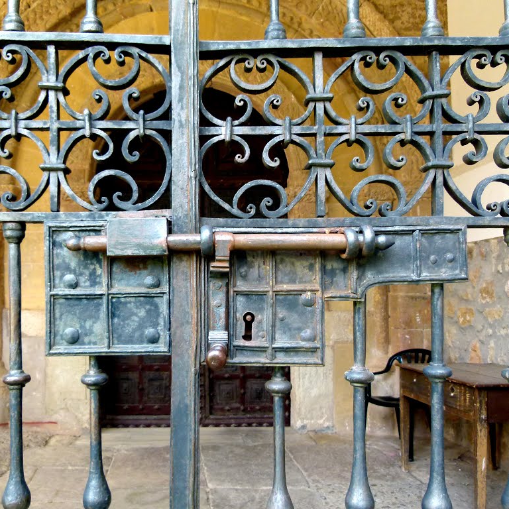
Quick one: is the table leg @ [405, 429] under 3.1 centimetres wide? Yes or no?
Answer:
no
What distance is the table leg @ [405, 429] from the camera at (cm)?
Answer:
That's 448.3 centimetres.
